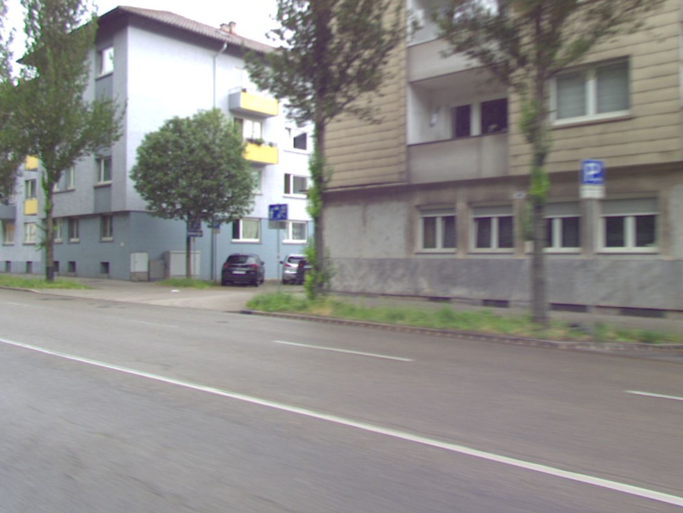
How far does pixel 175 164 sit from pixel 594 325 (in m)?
20.8

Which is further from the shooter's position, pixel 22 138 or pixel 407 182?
pixel 22 138

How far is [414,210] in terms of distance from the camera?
18.5 metres

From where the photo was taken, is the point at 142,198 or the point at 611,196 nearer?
the point at 611,196

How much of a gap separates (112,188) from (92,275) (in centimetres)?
481

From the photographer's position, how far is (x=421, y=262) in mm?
18251

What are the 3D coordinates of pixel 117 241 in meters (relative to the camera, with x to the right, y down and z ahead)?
(-10.89, -0.75, 31.36)

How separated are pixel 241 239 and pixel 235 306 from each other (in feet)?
62.6

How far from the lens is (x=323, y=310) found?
14.3 meters

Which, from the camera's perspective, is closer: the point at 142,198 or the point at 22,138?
the point at 22,138

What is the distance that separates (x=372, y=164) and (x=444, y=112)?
276 centimetres

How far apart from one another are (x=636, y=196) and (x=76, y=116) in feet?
70.3

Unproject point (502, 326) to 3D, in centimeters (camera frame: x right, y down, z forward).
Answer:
(293, 123, 1114)

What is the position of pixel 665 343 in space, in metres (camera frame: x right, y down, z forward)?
(5.30, 1.38, 9.83)

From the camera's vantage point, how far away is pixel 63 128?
2640cm

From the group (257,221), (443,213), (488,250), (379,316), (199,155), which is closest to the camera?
(379,316)

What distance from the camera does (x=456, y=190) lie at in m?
17.4

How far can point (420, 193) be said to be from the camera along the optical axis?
59.9ft

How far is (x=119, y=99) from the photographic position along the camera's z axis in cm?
3081

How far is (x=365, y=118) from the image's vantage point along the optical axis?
64.9 ft

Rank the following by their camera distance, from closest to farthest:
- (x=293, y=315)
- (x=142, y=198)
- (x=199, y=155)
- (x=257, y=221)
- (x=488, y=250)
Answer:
(x=293, y=315) < (x=488, y=250) < (x=199, y=155) < (x=142, y=198) < (x=257, y=221)

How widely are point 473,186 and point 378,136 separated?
12.8ft

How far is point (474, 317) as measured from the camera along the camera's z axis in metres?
12.1
